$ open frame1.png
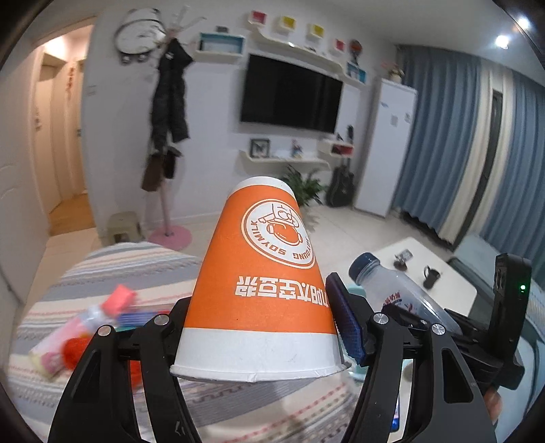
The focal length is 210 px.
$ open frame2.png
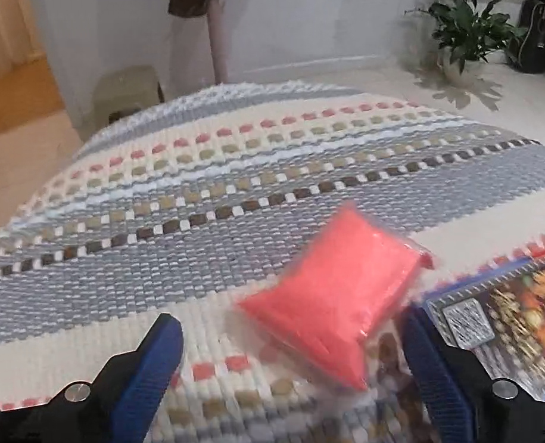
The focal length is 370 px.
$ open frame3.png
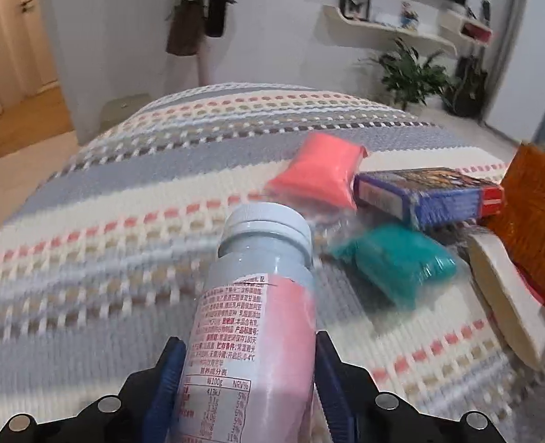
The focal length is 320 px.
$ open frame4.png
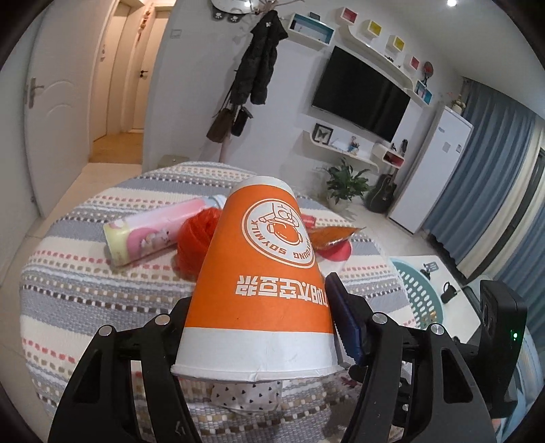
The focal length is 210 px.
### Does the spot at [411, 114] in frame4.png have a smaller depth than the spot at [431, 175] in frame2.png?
No.

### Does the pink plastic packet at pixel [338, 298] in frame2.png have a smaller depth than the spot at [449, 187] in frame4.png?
Yes.

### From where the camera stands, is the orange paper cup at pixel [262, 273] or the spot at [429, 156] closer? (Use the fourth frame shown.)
The orange paper cup at pixel [262, 273].

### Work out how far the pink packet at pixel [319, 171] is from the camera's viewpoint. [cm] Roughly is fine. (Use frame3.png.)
19 centimeters.

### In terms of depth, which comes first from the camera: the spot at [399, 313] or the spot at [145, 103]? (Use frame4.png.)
The spot at [399, 313].

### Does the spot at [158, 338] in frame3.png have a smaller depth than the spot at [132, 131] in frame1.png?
Yes.

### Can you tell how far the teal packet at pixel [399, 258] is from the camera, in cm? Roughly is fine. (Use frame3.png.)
14 centimeters.

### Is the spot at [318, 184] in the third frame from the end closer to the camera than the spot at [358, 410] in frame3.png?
No.

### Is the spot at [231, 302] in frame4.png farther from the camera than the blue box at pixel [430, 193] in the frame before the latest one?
No.

